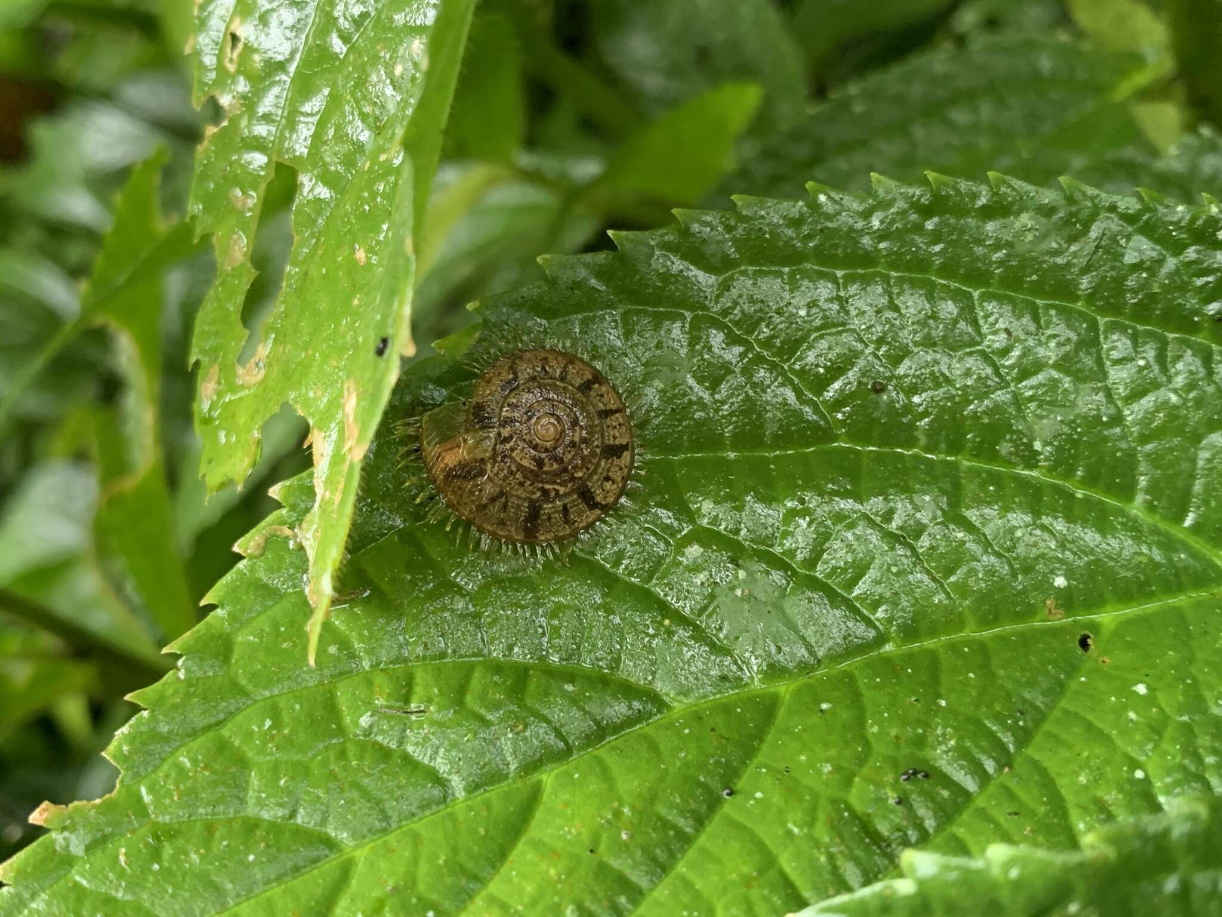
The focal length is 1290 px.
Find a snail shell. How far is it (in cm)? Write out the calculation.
Pixel: (530, 448)
Opposite edges: (430, 477), (628, 421)
Size in the image = √((628 − 430)² + (477 − 421)²) = 206 px
Actual size ≈ 2.0 cm
Distance = focal length × actual size ÷ size in the image = 1290 × 2.0 ÷ 206 = 12.5 cm
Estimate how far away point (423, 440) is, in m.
0.121
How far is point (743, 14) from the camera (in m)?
0.186
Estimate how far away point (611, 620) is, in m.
0.113
